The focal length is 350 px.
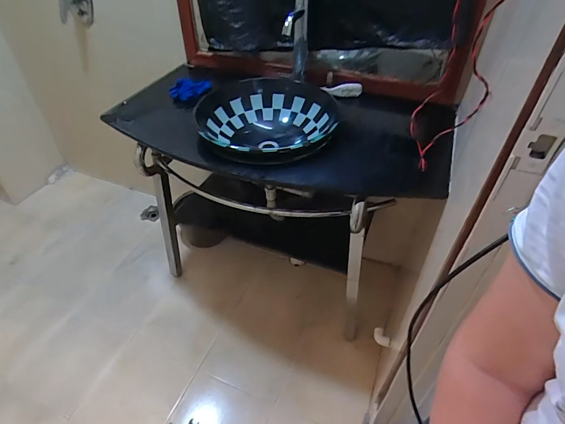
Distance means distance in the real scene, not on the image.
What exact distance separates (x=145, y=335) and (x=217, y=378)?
0.32m

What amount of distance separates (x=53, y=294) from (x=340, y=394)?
125.7 cm

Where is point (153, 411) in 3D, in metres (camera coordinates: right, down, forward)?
(-0.437, 0.675, 1.189)

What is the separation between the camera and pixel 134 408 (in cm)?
117.8

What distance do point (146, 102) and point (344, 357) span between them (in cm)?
112.6

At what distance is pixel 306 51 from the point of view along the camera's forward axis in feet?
3.62

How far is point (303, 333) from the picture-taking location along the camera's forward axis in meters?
1.41

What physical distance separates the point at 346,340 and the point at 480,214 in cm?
102.1

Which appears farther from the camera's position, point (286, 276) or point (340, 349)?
point (286, 276)

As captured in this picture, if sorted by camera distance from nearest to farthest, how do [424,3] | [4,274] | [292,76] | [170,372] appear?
1. [424,3]
2. [292,76]
3. [170,372]
4. [4,274]

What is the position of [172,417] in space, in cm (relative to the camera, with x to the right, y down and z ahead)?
(-36.4, 67.8, 116.1)

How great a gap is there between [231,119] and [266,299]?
78.9 cm

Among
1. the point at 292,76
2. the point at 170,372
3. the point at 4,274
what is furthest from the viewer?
the point at 4,274

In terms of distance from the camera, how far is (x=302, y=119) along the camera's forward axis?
1055 mm

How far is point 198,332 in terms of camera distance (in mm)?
1414

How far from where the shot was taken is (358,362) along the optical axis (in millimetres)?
1328

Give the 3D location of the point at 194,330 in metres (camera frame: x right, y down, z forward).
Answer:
(-0.356, 0.477, 1.413)

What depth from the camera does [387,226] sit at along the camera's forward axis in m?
1.31

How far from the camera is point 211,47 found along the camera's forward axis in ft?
3.62

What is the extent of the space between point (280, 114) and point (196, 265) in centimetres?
84.8

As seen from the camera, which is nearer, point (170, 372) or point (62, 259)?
point (170, 372)

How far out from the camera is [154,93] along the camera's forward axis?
1.06m
